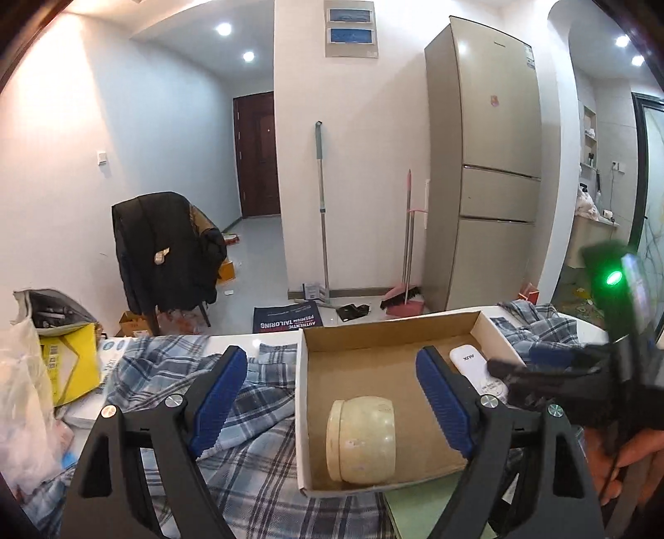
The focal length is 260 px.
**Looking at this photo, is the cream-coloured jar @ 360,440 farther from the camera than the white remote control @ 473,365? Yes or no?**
No.

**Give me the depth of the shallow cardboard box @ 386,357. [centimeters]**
Around 29.5 cm.

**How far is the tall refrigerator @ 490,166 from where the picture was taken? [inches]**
It's about 37.3 in away.

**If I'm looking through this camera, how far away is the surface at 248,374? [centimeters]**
It's roughly 26.3 cm from the lens.

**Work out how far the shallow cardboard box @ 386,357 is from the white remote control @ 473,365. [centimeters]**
Roughly 10.8 cm.

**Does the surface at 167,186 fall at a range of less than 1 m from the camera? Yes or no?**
No.

